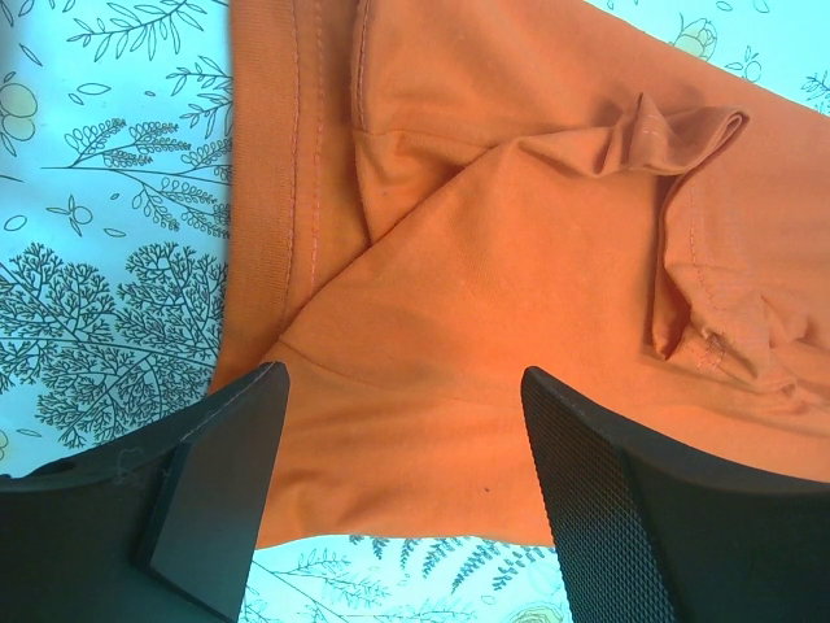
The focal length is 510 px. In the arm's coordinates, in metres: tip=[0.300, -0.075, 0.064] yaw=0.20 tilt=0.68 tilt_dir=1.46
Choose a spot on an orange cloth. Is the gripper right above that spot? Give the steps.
Orange cloth: at (490, 188)
Where the gripper would land: (379, 345)
Gap right in the picture ~ 0.035 m
Gap up in the picture ~ 0.054 m
Picture right, in the arm's axes = (cos(yaw), sin(yaw)) = (cos(0.20), sin(0.20)) = (0.980, 0.199)
Picture up, in the arm's axes = (-sin(yaw), cos(yaw)) = (-0.199, 0.980)
Move = gap right * picture right + gap up * picture up = 0.035 * (0.980, 0.199) + 0.054 * (-0.199, 0.980) = (0.024, 0.060) m
Goal = tip + move = (0.300, -0.075) + (0.024, 0.060) = (0.324, -0.015) m
Distance to move = sqrt(0.024**2 + 0.060**2) = 0.065 m
Lined up (within 0.02 m)? 0.065 >= 0.02, so no
